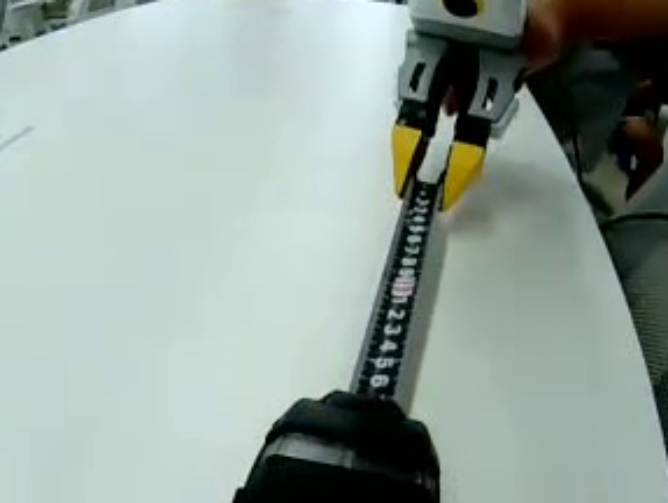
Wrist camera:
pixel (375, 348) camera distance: 8.7 inches.
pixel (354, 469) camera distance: 3.3 inches.
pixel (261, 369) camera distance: 8.5 inches.
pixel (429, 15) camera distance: 12.3 inches.
